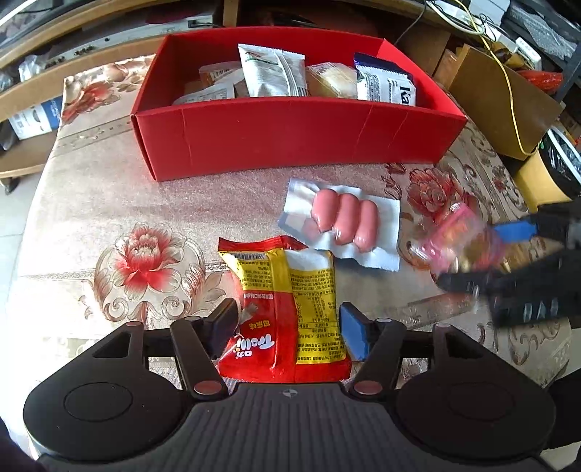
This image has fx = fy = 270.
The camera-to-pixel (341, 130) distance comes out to 19.1cm.
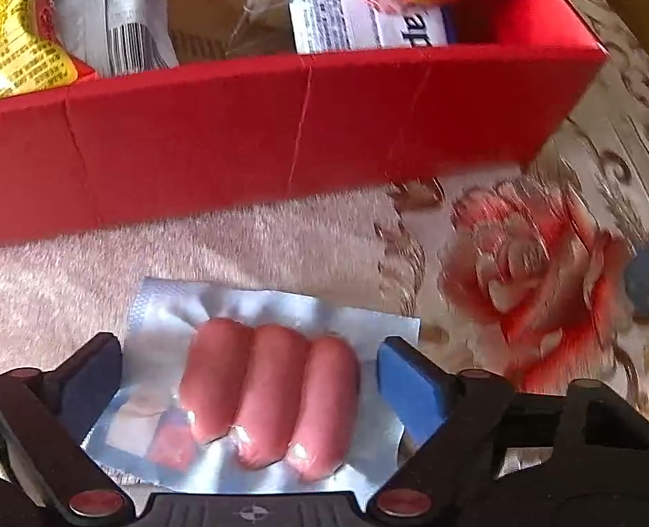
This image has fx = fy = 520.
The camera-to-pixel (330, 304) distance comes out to 16.9cm.
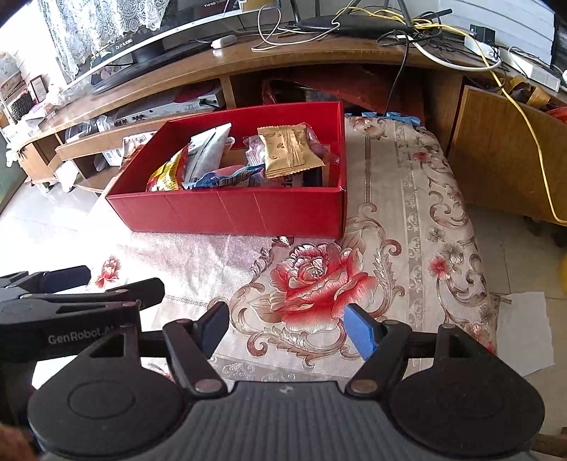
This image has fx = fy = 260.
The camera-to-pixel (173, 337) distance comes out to 7.8cm.
